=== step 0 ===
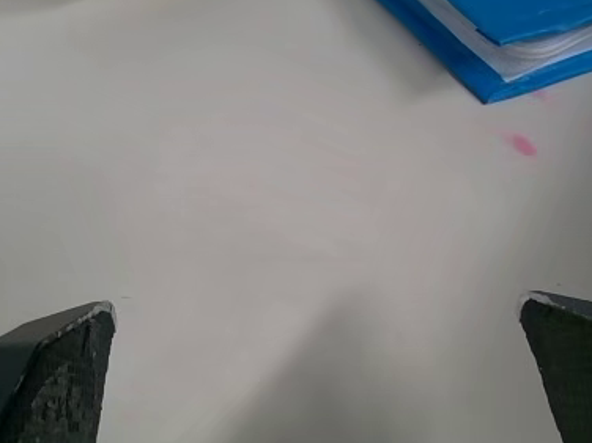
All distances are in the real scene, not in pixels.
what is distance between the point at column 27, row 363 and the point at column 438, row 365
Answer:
9.9 cm
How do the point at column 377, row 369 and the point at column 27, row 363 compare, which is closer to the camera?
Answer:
the point at column 27, row 363
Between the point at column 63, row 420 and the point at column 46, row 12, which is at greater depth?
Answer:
the point at column 46, row 12
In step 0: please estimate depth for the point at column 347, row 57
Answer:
22.2 cm
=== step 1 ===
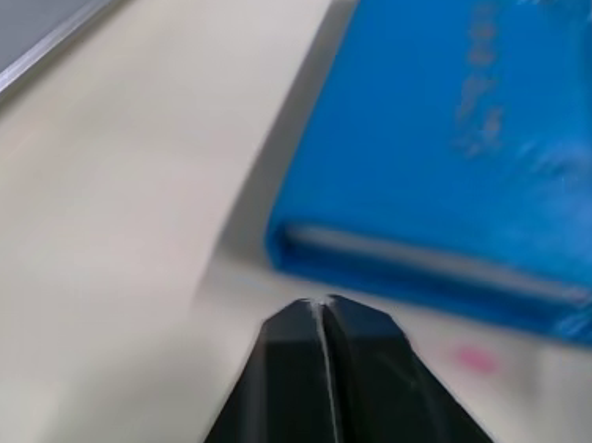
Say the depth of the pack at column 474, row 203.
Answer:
15.1 cm
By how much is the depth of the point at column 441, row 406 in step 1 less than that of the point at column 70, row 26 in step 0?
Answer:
13.2 cm
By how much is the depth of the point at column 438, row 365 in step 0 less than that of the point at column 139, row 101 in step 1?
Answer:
6.4 cm
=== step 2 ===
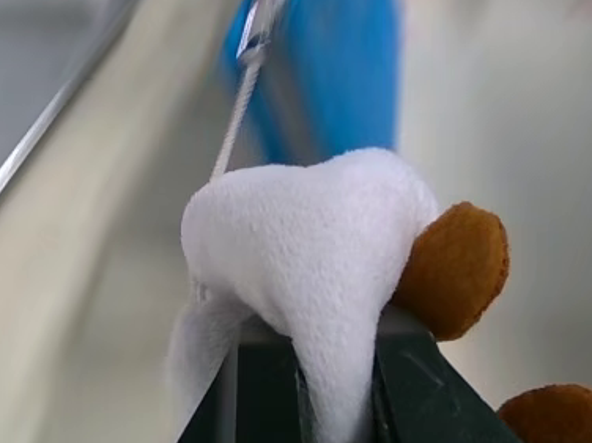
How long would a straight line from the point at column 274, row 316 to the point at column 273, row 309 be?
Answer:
0.1 cm
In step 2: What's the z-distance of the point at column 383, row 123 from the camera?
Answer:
21.9 cm
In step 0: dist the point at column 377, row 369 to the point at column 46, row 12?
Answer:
15.7 cm
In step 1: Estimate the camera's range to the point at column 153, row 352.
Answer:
13.9 cm
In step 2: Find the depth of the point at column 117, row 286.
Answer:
18.8 cm
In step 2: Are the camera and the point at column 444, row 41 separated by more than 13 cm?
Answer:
yes
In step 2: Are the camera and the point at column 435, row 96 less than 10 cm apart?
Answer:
no
